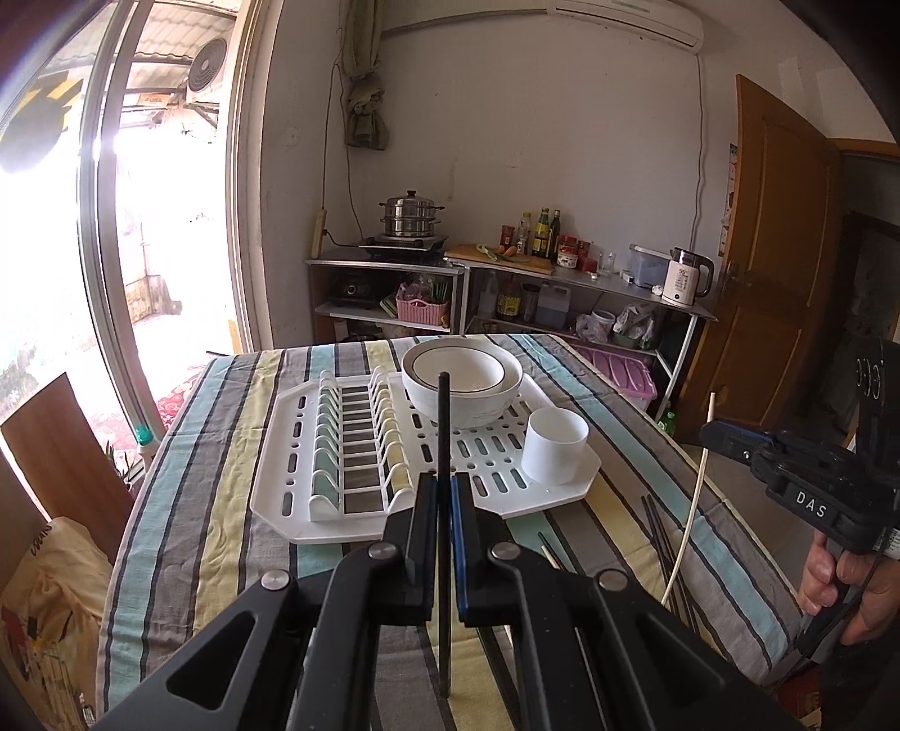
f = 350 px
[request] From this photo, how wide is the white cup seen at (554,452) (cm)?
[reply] 6.5 centimetres.
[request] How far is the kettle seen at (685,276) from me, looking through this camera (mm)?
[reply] 1087 millimetres.
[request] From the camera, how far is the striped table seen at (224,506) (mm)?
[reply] 305 millimetres.
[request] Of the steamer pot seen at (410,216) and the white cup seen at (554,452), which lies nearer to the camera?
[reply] The white cup.
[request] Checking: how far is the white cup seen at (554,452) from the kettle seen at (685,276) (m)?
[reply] 1.252 metres.
